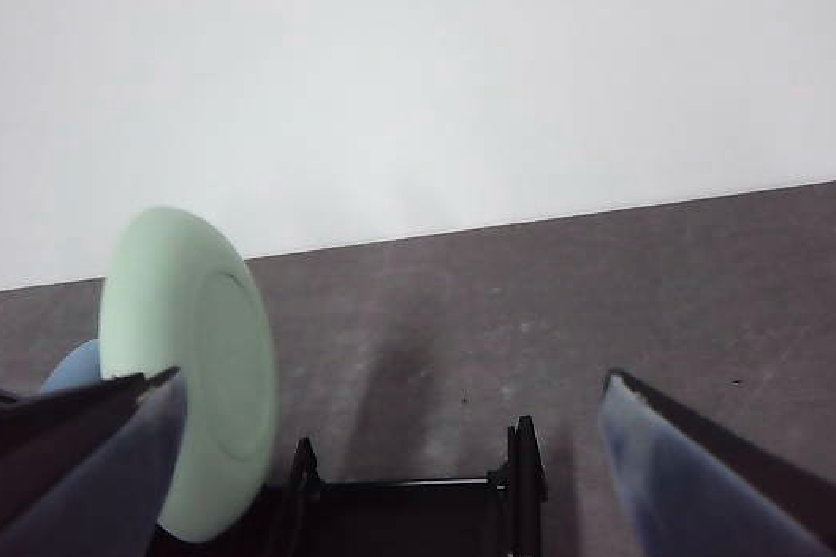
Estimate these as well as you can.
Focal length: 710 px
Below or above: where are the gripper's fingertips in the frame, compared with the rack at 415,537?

above

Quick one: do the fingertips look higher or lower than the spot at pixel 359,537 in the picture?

higher

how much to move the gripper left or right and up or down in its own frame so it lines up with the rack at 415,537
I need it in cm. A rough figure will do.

2 to the right, 32 down

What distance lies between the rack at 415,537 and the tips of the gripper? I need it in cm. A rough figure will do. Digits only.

44

